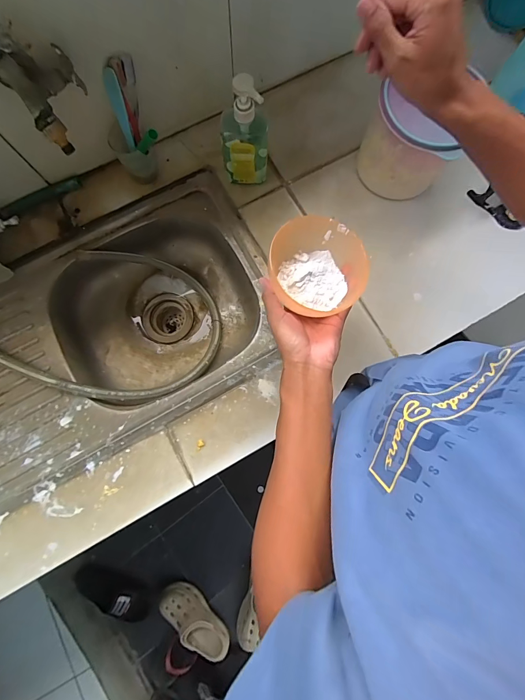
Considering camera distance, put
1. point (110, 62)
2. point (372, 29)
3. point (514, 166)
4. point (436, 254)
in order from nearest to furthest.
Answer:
point (372, 29) < point (514, 166) < point (110, 62) < point (436, 254)

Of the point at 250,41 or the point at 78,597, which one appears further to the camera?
the point at 78,597

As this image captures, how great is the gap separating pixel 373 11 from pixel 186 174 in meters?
0.444

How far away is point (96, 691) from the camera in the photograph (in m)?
1.182

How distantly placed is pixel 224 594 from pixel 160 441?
108.3cm

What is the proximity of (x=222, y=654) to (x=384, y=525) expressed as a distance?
1401mm

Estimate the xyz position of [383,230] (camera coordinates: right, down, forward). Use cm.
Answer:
(22.9, -23.1, 60.5)

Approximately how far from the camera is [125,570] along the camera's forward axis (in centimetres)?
128.9

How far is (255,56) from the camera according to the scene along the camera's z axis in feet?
1.977

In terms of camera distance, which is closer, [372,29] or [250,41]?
[372,29]

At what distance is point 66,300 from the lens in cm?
63.6

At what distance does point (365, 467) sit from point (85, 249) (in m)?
0.590

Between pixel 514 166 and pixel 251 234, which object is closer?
pixel 514 166

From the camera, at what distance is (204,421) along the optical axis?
0.553 metres

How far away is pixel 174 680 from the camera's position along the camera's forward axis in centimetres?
129.6

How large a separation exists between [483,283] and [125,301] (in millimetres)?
706

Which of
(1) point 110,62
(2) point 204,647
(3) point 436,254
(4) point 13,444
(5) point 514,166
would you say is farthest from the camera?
(2) point 204,647

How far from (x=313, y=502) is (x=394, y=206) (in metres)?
0.547

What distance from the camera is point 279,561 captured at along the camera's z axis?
31.9cm

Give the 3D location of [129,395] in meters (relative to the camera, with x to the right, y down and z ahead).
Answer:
(-0.234, 0.074, 0.568)

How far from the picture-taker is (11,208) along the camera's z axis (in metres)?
0.560

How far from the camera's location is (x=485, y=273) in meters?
0.590

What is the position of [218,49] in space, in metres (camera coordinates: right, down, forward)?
(-0.073, -0.500, 0.485)
